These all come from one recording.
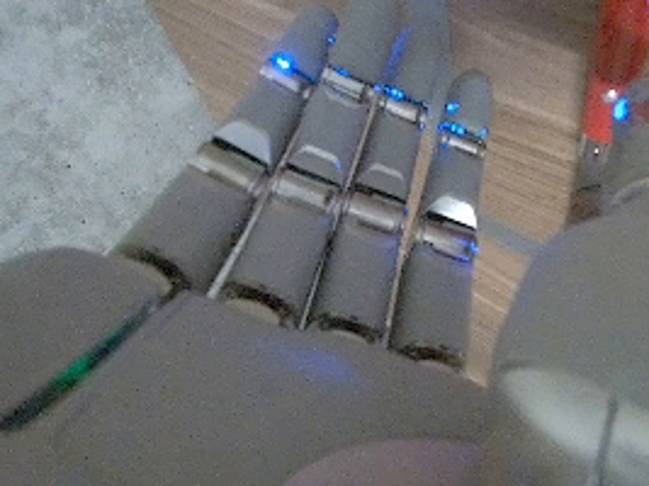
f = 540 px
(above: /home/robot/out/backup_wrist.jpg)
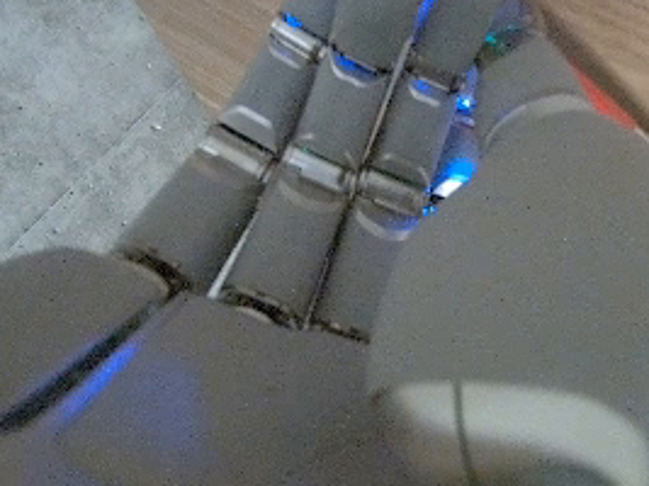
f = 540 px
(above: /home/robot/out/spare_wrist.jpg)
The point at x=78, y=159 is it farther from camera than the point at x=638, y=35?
Yep
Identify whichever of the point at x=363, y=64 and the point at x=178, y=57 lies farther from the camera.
The point at x=178, y=57
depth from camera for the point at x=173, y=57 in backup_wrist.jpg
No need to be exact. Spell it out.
Sixteen inches
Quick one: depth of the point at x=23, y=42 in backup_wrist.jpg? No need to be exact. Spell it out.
Thirteen inches
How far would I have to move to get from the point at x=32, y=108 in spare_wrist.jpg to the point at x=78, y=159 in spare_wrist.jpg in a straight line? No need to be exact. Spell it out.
Two inches
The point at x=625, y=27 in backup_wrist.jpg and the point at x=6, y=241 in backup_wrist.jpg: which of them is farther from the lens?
The point at x=6, y=241 in backup_wrist.jpg
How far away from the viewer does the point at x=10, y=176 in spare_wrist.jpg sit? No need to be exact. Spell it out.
Sixteen inches
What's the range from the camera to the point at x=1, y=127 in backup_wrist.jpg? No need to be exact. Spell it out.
Fourteen inches
